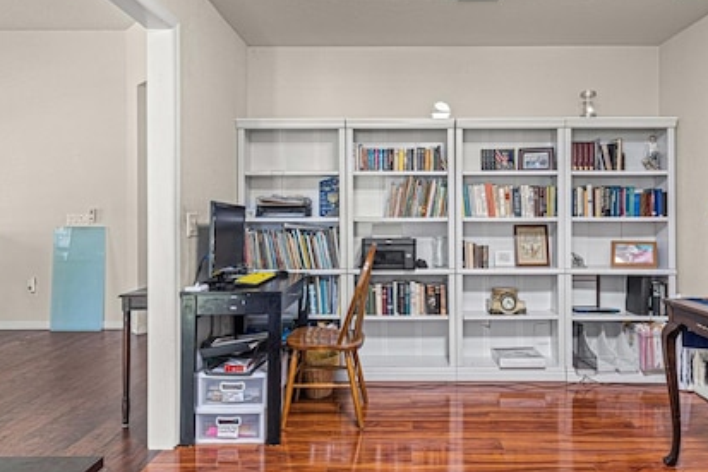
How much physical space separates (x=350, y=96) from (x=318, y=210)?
88 centimetres

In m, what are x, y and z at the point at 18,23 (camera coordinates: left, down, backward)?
(3.19, -2.04, -5.50)

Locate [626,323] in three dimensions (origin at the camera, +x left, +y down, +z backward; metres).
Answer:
(-1.94, 0.62, -3.87)

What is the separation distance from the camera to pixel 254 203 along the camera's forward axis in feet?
13.4

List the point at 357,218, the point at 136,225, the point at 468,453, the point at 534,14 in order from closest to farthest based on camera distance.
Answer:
the point at 468,453 < the point at 534,14 < the point at 357,218 < the point at 136,225

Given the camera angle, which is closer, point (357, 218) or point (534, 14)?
point (534, 14)

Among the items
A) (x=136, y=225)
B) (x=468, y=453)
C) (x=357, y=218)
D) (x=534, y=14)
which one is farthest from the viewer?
(x=136, y=225)

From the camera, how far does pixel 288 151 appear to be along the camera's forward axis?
4.15 meters

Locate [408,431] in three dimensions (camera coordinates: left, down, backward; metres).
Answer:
(-0.30, 1.03, -3.01)

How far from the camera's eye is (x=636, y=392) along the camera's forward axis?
11.7 ft

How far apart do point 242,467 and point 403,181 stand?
2116mm

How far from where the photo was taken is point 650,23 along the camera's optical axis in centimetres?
345

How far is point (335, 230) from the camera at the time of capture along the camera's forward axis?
394 cm

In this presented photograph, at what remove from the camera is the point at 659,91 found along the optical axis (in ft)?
13.0

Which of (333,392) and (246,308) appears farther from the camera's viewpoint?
(333,392)

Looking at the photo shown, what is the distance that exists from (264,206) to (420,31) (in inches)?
63.4

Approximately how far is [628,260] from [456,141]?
1500 millimetres

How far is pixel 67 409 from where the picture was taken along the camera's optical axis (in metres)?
3.47

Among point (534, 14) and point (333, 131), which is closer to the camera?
point (534, 14)

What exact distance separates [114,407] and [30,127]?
3.61m

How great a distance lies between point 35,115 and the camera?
580cm

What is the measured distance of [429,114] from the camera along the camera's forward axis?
4.08 m

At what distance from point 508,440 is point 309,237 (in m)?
1.82
